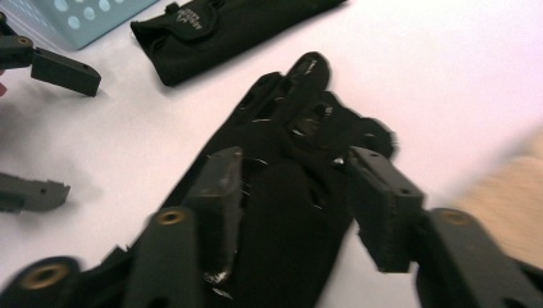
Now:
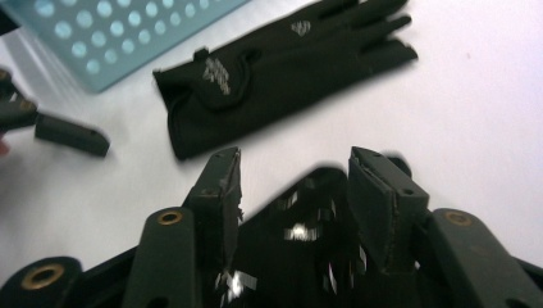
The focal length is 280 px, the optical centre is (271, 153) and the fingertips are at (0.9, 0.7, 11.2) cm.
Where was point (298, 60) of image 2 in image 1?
[256, 2]
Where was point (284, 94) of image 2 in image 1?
[247, 26]
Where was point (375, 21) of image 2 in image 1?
out of view
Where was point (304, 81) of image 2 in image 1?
[262, 16]
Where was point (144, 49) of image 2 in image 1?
[118, 9]
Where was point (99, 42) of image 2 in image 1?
out of view
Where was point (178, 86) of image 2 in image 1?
[156, 29]
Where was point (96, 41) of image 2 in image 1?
out of view
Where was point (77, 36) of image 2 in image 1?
out of view
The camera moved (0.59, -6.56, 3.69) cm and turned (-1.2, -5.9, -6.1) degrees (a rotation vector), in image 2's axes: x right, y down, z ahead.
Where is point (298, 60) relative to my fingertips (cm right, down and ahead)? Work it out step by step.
Same point in image 1: (256, 2)
Lens distortion: small
Corrected for the turn = (256, 2) rotated by (1.2, 5.9, 6.1) degrees = (301, -5)
Disparity in y = -5 - 60 = -65 px
Pixels from centre = -5 - 153 = -158 px
Depth = (focal length * move down - pixels from centre * move ahead) / disparity = (280 * (-6.56) - (-158) * 3.69) / (-65) = (-1836.8 - (-583.02)) / (-65) = -1253.78 / (-65) = 19.3 cm
Right of the camera = (x - centre x) * depth / focal length = (298 - 271) * 19.3 / 280 = 1.9 cm
Down from the camera = (y - centre y) * depth / focal length = (60 - 153) * 19.3 / 280 = -6.4 cm
From the fingertips = (right, down, depth) - fingertips = (1.9, -6.4, 19.3) - (0.9, 0.7, 11.2) = (1.0, -7.1, 8.1) cm
Would closing now pinch that exact spot? no
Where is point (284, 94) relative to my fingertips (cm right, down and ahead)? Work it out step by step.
Same point in image 1: (247, 26)
Lens distortion: small
Corrected for the turn = (247, 26) rotated by (1.2, 5.9, 6.1) degrees = (290, 19)
Disparity in y = 19 - 94 = -75 px
Pixels from centre = 19 - 153 = -134 px
Depth = (focal length * move down - pixels from centre * move ahead) / disparity = (280 * (-6.56) - (-134) * 3.69) / (-75) = (-1836.8 - (-494.46)) / (-75) = -1342.34 / (-75) = 17.9 cm
Right of the camera = (x - centre x) * depth / focal length = (284 - 271) * 17.9 / 280 = 0.8 cm
Down from the camera = (y - centre y) * depth / focal length = (94 - 153) * 17.9 / 280 = -3.8 cm
From the fingertips = (right, down, depth) - fingertips = (0.8, -3.8, 17.9) - (0.9, 0.7, 11.2) = (-0.1, -4.5, 6.7) cm
Would closing now pinch that exact spot? no
